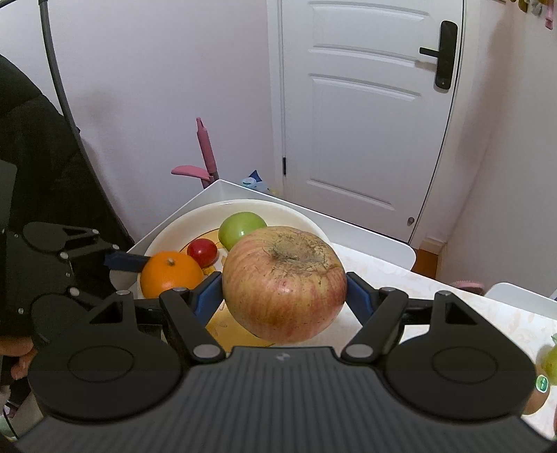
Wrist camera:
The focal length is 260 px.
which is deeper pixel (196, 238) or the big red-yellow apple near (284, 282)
pixel (196, 238)
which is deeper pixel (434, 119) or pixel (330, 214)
pixel (330, 214)
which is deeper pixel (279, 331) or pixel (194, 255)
pixel (194, 255)
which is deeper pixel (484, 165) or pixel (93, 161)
pixel (484, 165)
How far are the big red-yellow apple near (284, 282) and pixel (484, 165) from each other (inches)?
43.3 in
